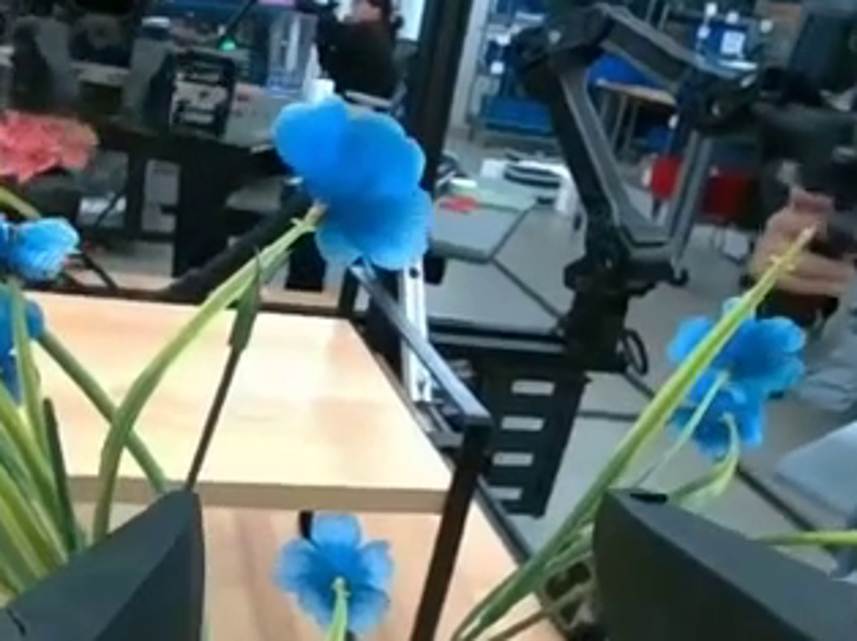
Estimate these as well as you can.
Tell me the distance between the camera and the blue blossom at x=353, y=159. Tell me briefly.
Estimated at 0.171 meters.
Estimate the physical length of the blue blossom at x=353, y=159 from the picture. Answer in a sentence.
I'd guess 0.036 meters.
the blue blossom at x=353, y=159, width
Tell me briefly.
roughly 0.023 meters
